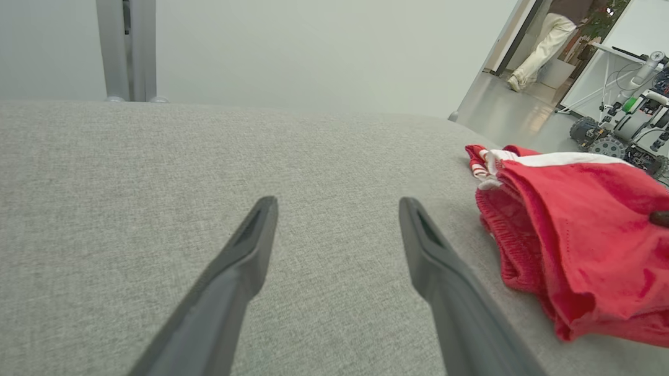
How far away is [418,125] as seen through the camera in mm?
464

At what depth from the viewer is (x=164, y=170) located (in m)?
0.202

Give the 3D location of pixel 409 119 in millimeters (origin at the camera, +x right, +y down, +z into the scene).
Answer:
(120, -108, 477)

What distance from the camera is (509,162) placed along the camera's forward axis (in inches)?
9.47

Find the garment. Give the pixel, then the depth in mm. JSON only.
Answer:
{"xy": [582, 249], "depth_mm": 199}

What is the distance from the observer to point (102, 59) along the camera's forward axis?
46.5cm

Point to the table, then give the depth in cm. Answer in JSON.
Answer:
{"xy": [118, 193], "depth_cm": 17.3}

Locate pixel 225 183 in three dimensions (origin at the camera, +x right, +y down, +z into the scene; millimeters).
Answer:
(-76, -3, 208)

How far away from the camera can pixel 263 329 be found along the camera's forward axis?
13.9 centimetres

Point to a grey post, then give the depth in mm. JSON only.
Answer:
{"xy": [118, 39], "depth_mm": 461}

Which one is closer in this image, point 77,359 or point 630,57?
point 77,359

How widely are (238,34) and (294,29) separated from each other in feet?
0.376

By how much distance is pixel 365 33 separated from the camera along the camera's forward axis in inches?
27.22

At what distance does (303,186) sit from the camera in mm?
232

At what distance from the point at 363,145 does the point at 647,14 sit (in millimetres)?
3920

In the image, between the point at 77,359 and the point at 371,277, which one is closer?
the point at 77,359

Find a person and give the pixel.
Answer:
(542, 39)

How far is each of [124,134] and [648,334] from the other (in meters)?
0.383

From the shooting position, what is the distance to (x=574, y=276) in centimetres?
18.5

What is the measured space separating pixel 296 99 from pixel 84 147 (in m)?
0.545

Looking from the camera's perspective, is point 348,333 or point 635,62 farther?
point 635,62
